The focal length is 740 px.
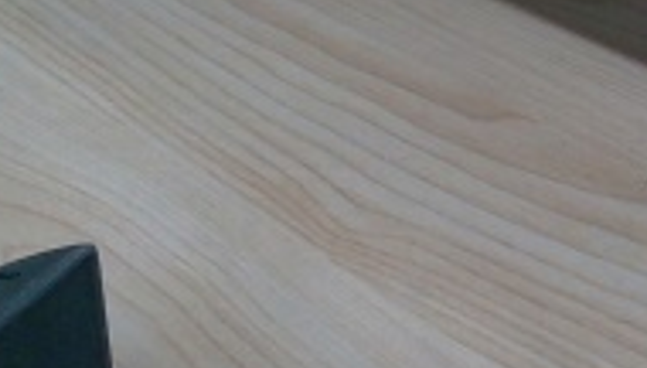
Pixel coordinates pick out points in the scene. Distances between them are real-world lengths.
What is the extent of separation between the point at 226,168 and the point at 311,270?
0.094 feet

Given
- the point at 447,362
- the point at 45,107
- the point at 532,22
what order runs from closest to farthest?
the point at 447,362 → the point at 45,107 → the point at 532,22

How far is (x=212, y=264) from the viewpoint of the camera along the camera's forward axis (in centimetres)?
11.9

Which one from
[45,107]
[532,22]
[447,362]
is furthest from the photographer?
[532,22]

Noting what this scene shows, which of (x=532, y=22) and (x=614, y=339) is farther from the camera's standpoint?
(x=532, y=22)

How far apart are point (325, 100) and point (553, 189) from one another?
51 millimetres

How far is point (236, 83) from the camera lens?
0.16 metres

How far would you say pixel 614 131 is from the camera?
16.0cm

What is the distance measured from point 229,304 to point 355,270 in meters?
0.02

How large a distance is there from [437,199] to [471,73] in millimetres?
49

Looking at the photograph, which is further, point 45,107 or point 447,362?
point 45,107

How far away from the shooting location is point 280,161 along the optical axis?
140mm

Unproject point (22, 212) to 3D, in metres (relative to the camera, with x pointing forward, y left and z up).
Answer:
(0.124, 0.048, -0.005)

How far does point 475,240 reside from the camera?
5.07 inches

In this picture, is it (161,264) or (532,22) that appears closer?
(161,264)

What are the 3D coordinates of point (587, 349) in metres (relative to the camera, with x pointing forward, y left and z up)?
(0.112, -0.042, -0.026)

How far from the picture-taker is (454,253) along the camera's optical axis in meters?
0.12

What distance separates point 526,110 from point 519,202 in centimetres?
3.3

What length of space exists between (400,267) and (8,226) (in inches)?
2.45

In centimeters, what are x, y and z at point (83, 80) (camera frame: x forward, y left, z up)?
(15.4, 4.7, 2.1)

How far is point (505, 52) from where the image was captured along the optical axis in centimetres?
18.2

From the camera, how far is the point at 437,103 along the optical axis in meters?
0.16

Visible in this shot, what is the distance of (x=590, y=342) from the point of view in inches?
4.44
